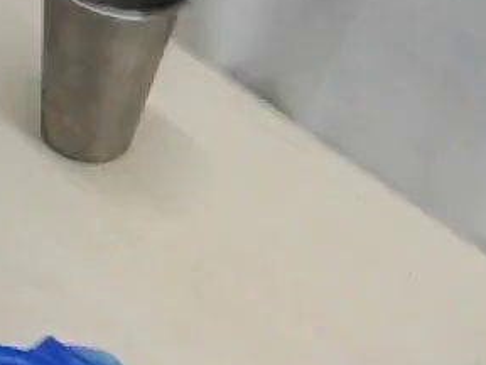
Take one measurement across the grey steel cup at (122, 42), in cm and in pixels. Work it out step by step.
Real size ≈ 7.0 cm
Edges: (45, 43), (166, 42)
Apparent size = √((166 - 45)² + (43 - 42)²) = 121 px
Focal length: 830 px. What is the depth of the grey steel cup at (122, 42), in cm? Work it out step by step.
Distance = focal length · real size / apparent size = 830 · 7.0 / 121 = 48.0 cm
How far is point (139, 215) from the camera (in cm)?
52.3
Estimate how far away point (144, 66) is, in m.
0.486
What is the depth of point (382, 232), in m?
0.560
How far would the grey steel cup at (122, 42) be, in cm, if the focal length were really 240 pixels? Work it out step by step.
Distance = focal length · real size / apparent size = 240 · 7.0 / 121 = 13.9 cm
